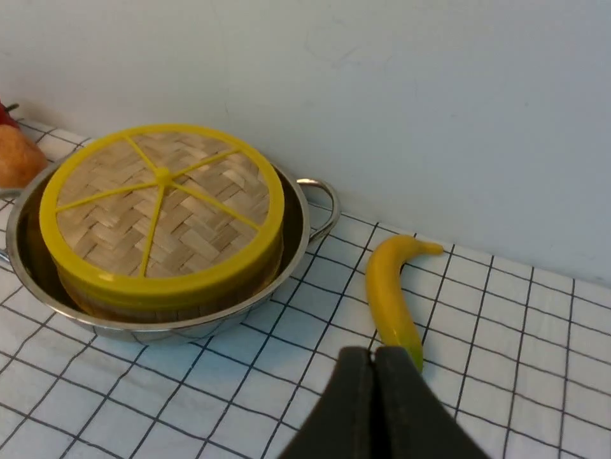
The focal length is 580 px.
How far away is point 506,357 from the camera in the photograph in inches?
22.28

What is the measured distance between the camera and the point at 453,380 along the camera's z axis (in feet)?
1.784

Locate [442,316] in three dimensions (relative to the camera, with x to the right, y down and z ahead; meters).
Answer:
(0.145, 0.092, 0.599)

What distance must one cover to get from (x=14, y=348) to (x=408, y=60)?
0.452 m

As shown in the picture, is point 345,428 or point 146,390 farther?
point 146,390

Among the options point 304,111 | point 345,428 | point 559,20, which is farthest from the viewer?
point 304,111

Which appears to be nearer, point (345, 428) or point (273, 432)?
point (345, 428)

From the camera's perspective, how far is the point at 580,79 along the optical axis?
0.512m

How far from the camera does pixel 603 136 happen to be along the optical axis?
537 millimetres

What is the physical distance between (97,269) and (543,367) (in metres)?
0.429

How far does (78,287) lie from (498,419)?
1.284ft

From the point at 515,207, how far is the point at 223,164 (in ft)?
1.046

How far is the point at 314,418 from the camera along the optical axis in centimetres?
8.7

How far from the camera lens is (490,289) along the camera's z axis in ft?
2.069

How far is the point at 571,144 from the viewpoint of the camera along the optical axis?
0.554 m

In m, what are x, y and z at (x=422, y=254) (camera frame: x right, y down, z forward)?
(0.136, 0.029, 0.663)

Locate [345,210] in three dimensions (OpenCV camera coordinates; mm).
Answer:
(50, -24, 711)

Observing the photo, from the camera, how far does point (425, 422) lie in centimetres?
8.4

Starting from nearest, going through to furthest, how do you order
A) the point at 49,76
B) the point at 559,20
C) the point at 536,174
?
the point at 559,20 < the point at 536,174 < the point at 49,76

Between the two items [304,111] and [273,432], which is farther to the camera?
[304,111]

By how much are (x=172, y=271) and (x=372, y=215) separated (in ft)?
0.921

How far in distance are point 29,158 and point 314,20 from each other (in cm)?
34.7

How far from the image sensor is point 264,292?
1.694ft
